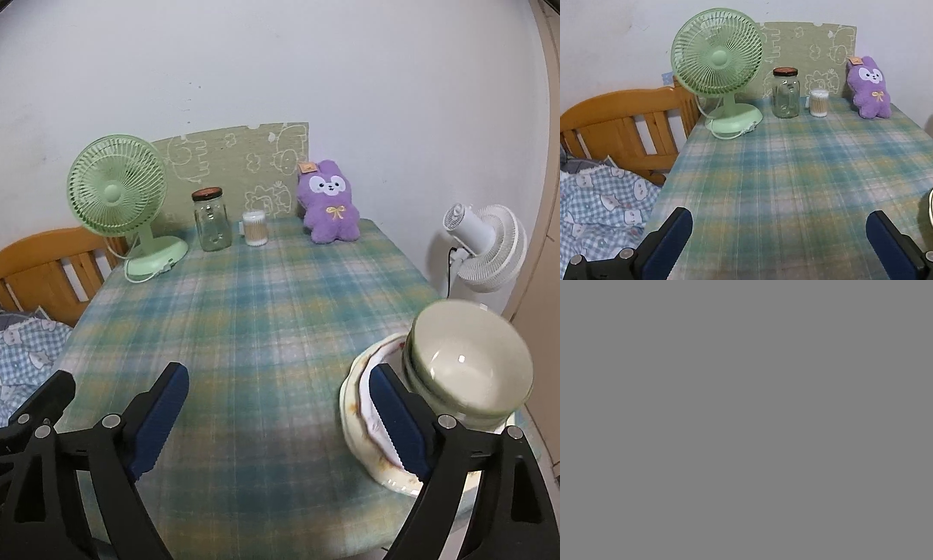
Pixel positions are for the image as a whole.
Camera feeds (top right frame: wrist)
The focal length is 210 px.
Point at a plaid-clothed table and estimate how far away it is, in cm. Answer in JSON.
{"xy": [793, 183], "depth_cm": 39.4}
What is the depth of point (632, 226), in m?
0.516
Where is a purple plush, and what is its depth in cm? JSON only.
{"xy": [871, 90], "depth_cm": 58.3}
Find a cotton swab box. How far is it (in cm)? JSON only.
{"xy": [818, 103], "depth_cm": 59.2}
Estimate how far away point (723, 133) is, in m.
0.549
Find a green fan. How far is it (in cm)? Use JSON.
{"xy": [718, 64], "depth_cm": 40.3}
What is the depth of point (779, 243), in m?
0.292
